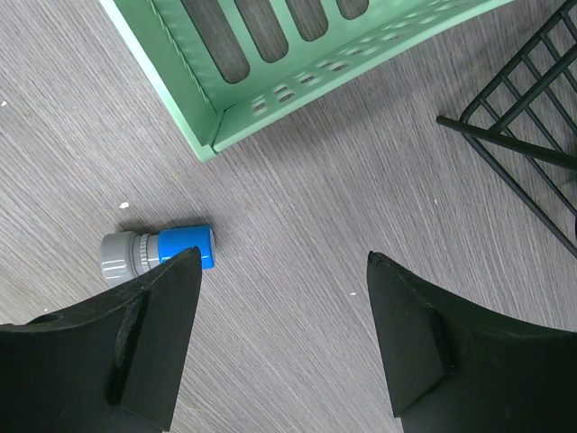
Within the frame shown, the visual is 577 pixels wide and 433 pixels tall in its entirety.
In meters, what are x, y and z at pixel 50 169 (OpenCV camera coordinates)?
(-0.140, -0.028, 0.205)

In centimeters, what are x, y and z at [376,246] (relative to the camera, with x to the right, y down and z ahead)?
(6.2, 2.2, 25.4)

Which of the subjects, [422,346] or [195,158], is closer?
[422,346]

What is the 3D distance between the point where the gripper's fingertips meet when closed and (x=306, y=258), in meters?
0.104

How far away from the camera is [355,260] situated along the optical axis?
0.843 ft

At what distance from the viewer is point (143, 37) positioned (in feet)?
0.378

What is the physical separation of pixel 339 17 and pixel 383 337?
0.522 ft

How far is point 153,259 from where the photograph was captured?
208 mm

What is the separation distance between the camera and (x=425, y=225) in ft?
0.823

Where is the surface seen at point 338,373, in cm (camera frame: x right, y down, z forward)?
(4.2, 13.6, 30.6)

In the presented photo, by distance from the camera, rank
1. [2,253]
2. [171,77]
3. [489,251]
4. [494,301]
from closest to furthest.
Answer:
[171,77] → [2,253] → [489,251] → [494,301]

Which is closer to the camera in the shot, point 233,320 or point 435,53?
point 435,53

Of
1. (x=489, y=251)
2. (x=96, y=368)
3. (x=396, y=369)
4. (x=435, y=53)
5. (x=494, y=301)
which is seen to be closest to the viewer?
(x=96, y=368)

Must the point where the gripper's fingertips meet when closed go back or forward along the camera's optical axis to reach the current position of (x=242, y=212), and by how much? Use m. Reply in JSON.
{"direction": "forward", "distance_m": 0.081}

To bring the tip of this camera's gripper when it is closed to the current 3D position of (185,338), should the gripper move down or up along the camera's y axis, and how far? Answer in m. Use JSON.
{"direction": "down", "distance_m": 0.026}

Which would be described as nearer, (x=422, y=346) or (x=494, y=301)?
(x=422, y=346)

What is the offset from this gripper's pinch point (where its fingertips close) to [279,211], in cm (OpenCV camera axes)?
(-0.4, -2.1, 8.4)

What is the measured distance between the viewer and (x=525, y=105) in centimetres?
16.7

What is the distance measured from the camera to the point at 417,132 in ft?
0.723

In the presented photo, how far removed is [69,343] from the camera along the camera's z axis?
60mm

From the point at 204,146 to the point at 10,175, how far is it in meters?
0.157

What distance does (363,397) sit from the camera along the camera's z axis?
32.4cm

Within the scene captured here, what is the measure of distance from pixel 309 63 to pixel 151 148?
0.338ft

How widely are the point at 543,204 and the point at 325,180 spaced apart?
0.162m

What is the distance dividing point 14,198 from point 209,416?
23.4 cm

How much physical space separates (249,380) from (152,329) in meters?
0.228

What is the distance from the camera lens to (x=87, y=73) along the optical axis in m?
0.186
